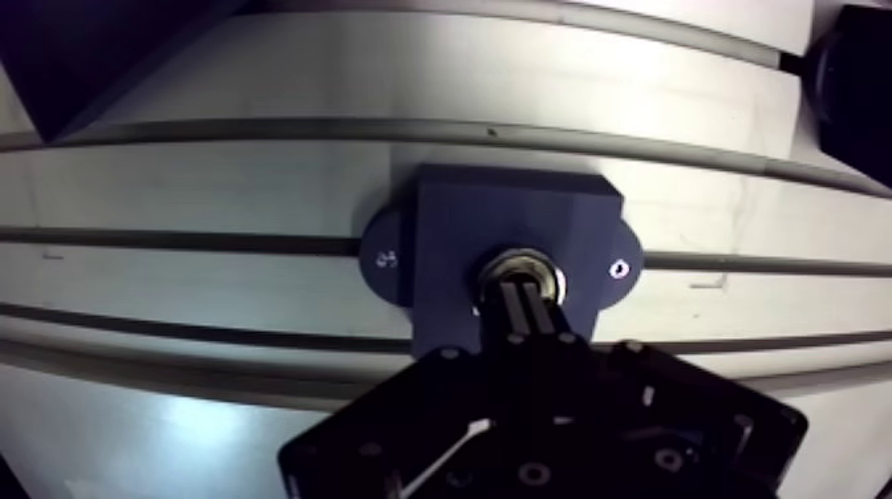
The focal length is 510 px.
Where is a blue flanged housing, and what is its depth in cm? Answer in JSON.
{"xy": [451, 226], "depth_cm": 17.9}
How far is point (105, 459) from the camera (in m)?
0.261
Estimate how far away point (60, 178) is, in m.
0.193
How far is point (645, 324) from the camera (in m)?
0.229
